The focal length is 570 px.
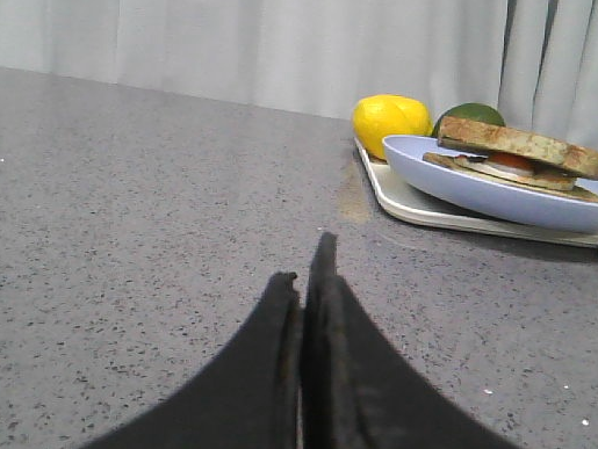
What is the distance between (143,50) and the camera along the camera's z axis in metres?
0.745

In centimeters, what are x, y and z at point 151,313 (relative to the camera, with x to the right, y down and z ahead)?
(-7.4, 4.5, 29.3)

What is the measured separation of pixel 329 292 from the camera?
0.108 metres

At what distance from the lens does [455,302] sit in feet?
1.154

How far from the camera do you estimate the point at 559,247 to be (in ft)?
1.504

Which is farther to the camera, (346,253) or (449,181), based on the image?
(449,181)

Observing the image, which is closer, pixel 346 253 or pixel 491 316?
pixel 491 316

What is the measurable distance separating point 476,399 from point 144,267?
191 mm

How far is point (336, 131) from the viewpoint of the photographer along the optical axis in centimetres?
71.6

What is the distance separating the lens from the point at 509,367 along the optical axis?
11.70 inches

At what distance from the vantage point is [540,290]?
0.384m

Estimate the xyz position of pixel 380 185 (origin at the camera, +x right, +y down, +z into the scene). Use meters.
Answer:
(0.076, -0.037, 0.529)

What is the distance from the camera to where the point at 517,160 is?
466 mm

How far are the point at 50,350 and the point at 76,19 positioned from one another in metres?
0.597

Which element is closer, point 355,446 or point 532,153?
point 355,446

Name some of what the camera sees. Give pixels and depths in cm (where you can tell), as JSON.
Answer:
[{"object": "yellow lemon", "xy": [390, 122], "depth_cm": 57.2}, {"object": "green lime", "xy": [469, 116]}]

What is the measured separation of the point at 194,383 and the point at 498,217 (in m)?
0.389

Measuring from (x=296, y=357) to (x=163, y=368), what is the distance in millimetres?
171
